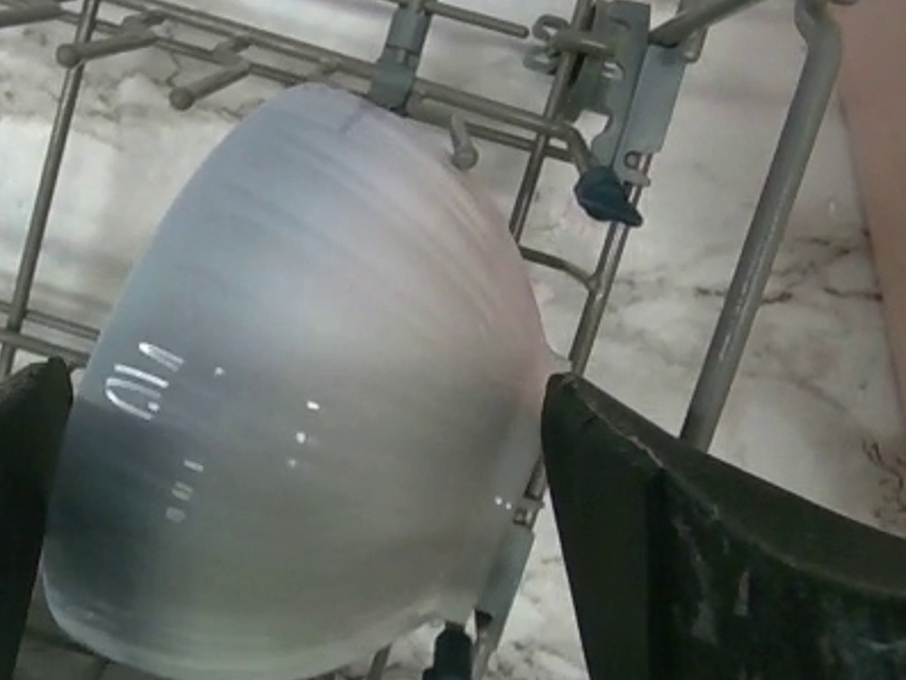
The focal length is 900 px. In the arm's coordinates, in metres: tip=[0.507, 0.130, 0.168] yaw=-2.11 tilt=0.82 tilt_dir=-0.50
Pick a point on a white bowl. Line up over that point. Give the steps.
White bowl: pixel (302, 452)
Going straight down, the gripper lands at: (312, 395)
Error right in the image ~ 0.000 m
Error up in the image ~ -0.007 m
Image right, in the arm's axes = (cos(yaw), sin(yaw)) = (cos(-2.11), sin(-2.11)) = (-0.513, -0.858)
Image up, in the arm's axes = (-sin(yaw), cos(yaw)) = (0.858, -0.513)
Move = error right * image right + error up * image up = 0.000 * (-0.513, -0.858) + (-0.007) * (0.858, -0.513) = (-0.006, 0.004) m
New position = tip + move = (0.507, 0.130) + (-0.006, 0.004) = (0.501, 0.134) m
Distance to move = sqrt((-0.006)**2 + 0.004**2) = 0.007 m
Lined up before moving (within 0.02 m)? 0.007 < 0.02, so yes
